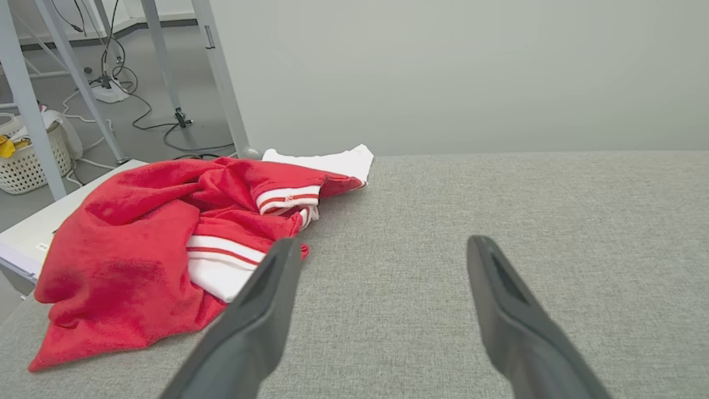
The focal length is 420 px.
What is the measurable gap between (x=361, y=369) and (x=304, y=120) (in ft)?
1.640

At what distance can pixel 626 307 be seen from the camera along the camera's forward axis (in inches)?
9.57

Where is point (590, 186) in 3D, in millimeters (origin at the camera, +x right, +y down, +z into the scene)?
(206, -11, 354)

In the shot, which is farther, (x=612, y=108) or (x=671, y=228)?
(x=612, y=108)

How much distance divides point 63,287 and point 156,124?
1.274 metres

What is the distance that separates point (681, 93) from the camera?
1.765 ft

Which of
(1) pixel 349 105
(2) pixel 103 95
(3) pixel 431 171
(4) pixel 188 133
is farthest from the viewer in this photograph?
(2) pixel 103 95

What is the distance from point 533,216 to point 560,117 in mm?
328

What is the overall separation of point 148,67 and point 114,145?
101.4cm

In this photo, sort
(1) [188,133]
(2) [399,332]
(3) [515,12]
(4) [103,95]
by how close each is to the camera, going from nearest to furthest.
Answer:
(2) [399,332] < (3) [515,12] < (1) [188,133] < (4) [103,95]

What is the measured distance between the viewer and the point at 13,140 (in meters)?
1.055

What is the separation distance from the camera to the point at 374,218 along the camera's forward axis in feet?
1.113

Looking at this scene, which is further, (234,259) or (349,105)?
(349,105)

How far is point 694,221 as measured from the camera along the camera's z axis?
0.302 metres

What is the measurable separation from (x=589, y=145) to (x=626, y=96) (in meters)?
0.079

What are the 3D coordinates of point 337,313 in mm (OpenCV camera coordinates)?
(-10, 73, 261)

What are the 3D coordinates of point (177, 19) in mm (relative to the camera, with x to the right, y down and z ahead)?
(-1042, -1063, 2527)

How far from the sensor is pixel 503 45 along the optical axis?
55.2cm

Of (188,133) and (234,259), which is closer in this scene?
(234,259)

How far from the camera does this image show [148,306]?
0.254 meters

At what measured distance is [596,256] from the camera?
0.282m

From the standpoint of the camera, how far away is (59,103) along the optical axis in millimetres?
1687

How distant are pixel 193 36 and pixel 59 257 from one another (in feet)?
7.974
